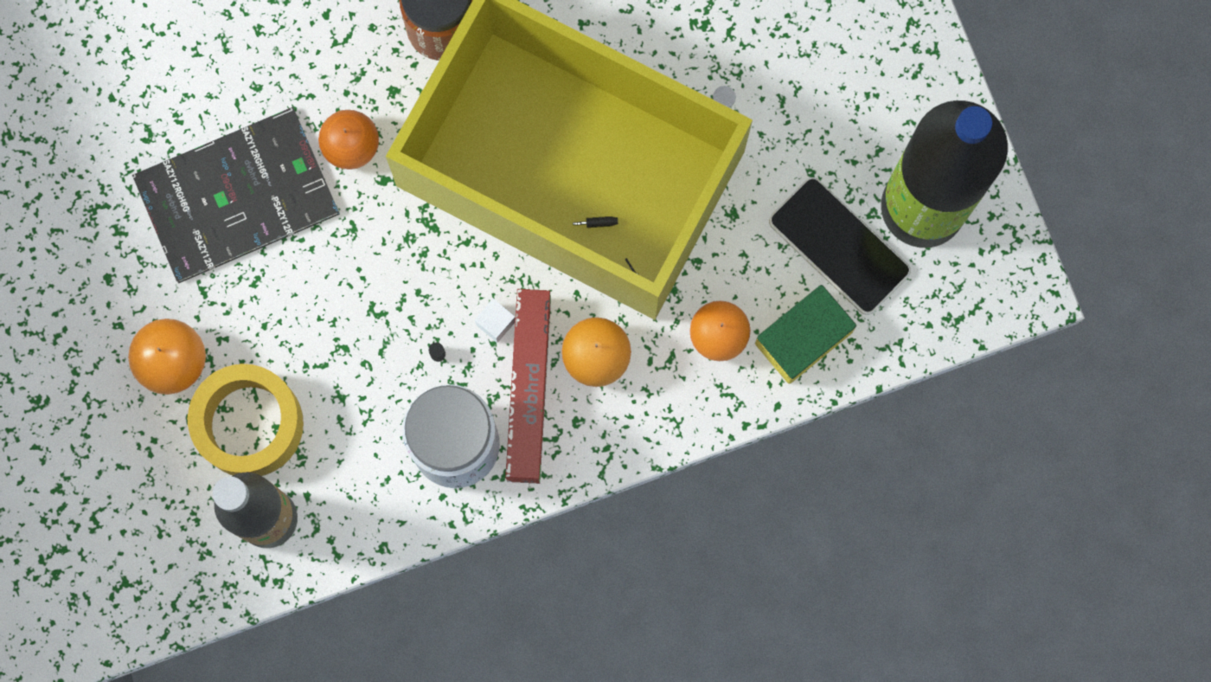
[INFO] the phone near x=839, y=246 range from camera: 2.22 meters
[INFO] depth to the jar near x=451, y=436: 2.06 meters
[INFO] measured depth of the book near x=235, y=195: 2.23 meters
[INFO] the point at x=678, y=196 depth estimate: 2.24 meters
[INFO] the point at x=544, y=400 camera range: 2.18 meters
